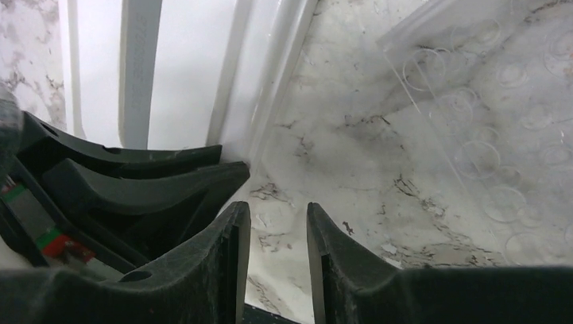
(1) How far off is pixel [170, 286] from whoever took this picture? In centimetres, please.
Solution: 6.0 centimetres
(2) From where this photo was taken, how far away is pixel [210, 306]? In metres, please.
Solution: 0.080 metres
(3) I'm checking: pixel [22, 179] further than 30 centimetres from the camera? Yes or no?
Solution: no
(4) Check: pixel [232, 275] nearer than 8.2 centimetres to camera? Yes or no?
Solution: no
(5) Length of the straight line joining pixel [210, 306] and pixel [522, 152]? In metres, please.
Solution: 0.137 metres
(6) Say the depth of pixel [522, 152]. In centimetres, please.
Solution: 14.1 centimetres
